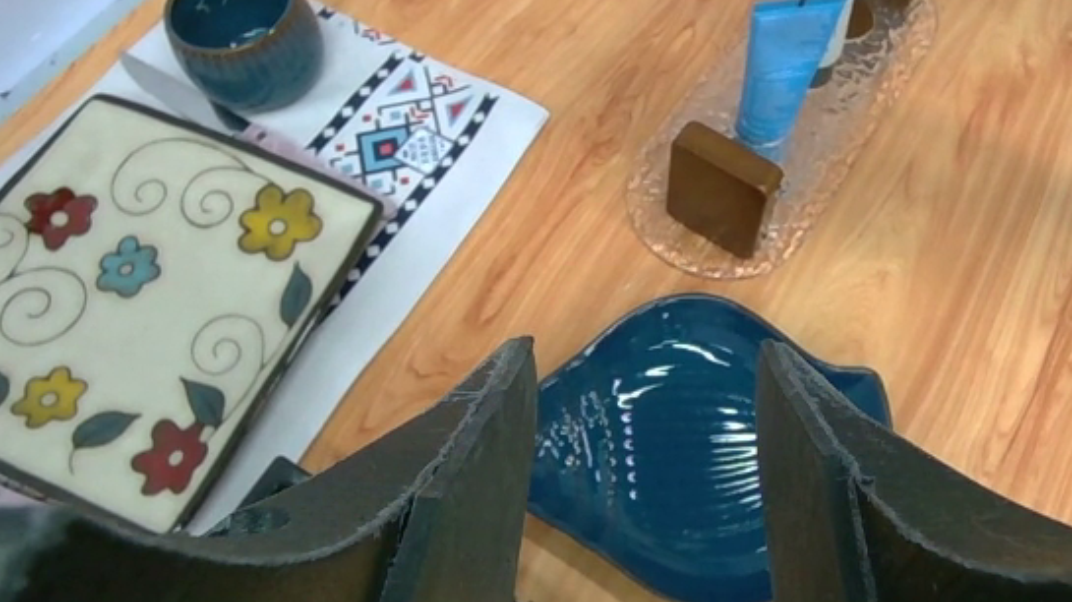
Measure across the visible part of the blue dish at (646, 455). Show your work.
Actual size ≈ 14.8 cm
Opposite edges: (647, 586), (670, 298)
Apparent size = √((670 - 647)² + (586 - 298)²) = 289 px
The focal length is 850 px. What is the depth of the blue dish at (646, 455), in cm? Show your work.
Distance = focal length × actual size / apparent size = 850 × 14.8 / 289 = 43.5 cm
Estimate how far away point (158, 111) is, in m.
0.52
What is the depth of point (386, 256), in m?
0.50
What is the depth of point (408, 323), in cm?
48.7
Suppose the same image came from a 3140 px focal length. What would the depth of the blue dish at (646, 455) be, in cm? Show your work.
Distance = focal length × actual size / apparent size = 3140 × 14.8 / 289 = 160.8 cm
